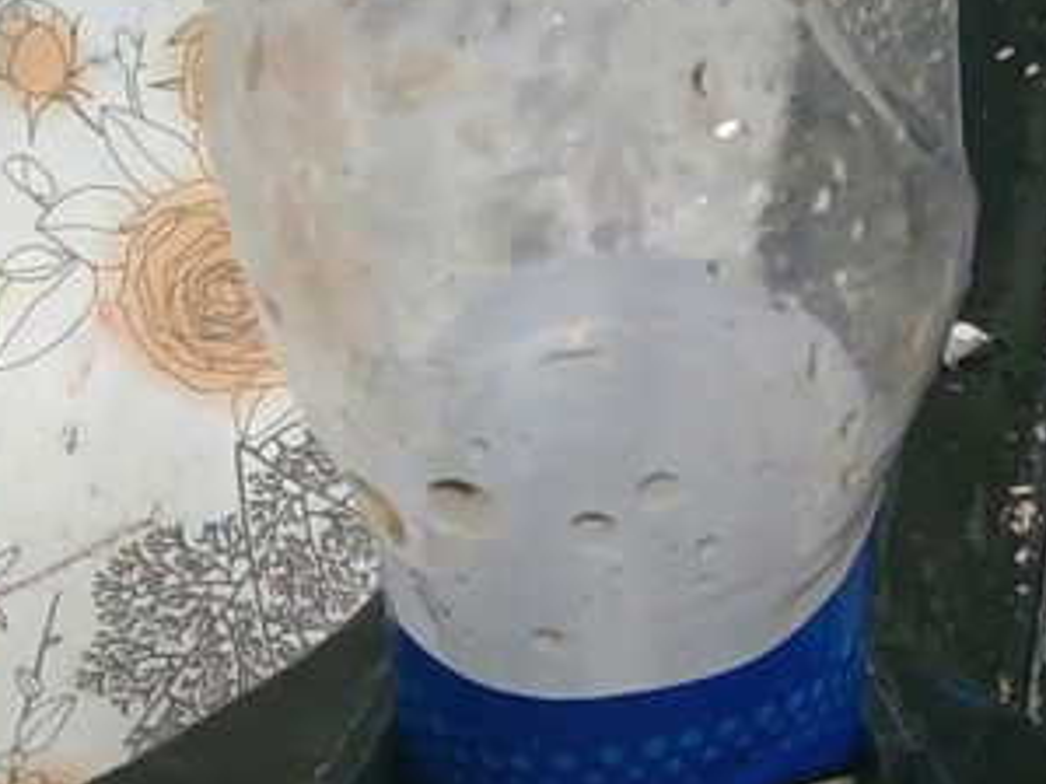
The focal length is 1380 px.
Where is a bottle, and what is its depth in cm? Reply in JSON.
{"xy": [589, 155], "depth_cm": 7.1}
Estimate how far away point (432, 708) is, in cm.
9.0
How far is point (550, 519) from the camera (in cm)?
7.7
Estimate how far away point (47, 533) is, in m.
0.242
